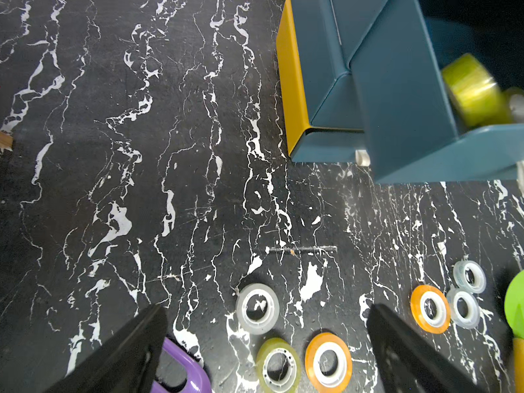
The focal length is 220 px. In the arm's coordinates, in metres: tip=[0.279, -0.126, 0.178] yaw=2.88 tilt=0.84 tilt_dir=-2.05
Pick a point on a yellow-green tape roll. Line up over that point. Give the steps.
Yellow-green tape roll: pixel (274, 346)
Going straight down, the gripper lands at: (234, 291)
Gap right in the picture ≈ 0.043 m
Gap up in the picture ≈ -0.049 m
Picture right, in the arm's axes = (cos(yaw), sin(yaw)) = (cos(2.88), sin(2.88)) = (-0.966, 0.259)
Picture up, in the arm's axes = (-sin(yaw), cos(yaw)) = (-0.259, -0.966)
Move = gap right * picture right + gap up * picture up = 0.043 * (-0.966, 0.259) + (-0.049) * (-0.259, -0.966) = (-0.029, 0.058) m
New position = tip + move = (0.279, -0.126) + (-0.029, 0.058) = (0.250, -0.068) m
Length of the move = sqrt((-0.029)^2 + 0.058^2) = 0.065 m
Lined up to begin with (within 0.02 m)? 0.065 >= 0.02, so no
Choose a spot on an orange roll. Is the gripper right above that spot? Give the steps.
Orange roll: pixel (436, 325)
Going straight down, the gripper lands at: (234, 291)
Gap right in the picture ≈ 0.260 m
Gap up in the picture ≈ -0.041 m
Picture right, in the arm's axes = (cos(yaw), sin(yaw)) = (cos(2.88), sin(2.88)) = (-0.966, 0.259)
Picture up, in the arm's axes = (-sin(yaw), cos(yaw)) = (-0.259, -0.966)
Move = gap right * picture right + gap up * picture up = 0.260 * (-0.966, 0.259) + (-0.041) * (-0.259, -0.966) = (-0.241, 0.107) m
New position = tip + move = (0.279, -0.126) + (-0.241, 0.107) = (0.038, -0.019) m
Length of the move = sqrt((-0.241)^2 + 0.107^2) = 0.264 m
Lined up (within 0.02 m)? 0.264 >= 0.02, so no
